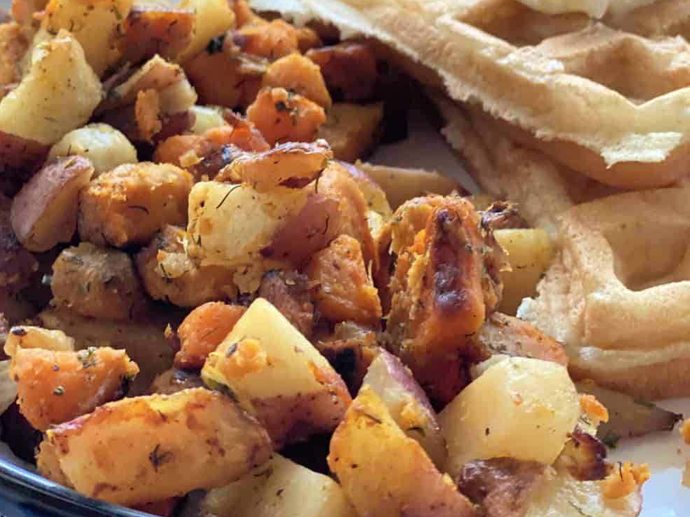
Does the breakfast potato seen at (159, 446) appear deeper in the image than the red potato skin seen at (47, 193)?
no

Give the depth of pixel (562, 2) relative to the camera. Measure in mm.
about 405 millimetres

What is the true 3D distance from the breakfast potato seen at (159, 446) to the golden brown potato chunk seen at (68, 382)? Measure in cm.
about 2.2 centimetres

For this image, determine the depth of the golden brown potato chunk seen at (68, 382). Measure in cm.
about 31.3 centimetres

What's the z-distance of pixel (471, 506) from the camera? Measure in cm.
about 29.8 centimetres

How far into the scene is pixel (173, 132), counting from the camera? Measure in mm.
about 378 millimetres

